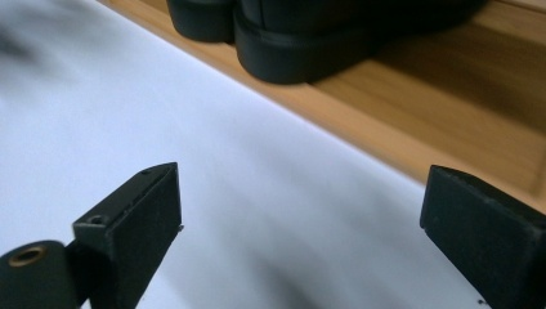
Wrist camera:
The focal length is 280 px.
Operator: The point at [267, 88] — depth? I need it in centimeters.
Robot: 20.6 centimeters
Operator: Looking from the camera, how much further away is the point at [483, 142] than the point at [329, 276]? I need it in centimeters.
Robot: 3.1 centimeters
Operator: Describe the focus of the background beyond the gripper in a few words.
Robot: Soft and blurry
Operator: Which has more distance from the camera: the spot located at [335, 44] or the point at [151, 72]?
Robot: the point at [151, 72]
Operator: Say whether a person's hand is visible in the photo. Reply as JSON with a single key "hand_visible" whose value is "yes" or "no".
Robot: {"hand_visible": "no"}
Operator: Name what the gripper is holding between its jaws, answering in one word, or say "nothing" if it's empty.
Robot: Nothing
